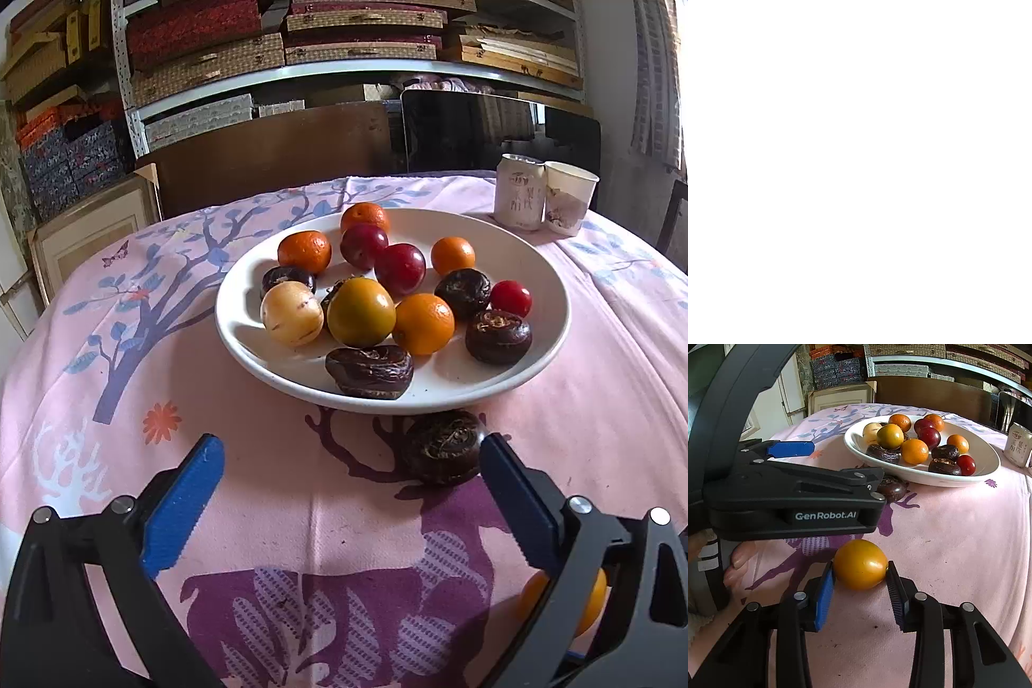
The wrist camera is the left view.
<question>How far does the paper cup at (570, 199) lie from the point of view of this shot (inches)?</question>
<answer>11.4 in</answer>
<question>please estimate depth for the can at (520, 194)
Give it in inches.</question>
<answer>12.2 in</answer>
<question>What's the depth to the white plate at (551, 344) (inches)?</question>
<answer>6.0 in</answer>
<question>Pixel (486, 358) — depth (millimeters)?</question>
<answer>176 mm</answer>
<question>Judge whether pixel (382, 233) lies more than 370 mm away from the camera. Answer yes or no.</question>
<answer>no</answer>
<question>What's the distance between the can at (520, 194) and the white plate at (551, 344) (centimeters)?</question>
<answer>25.3 cm</answer>
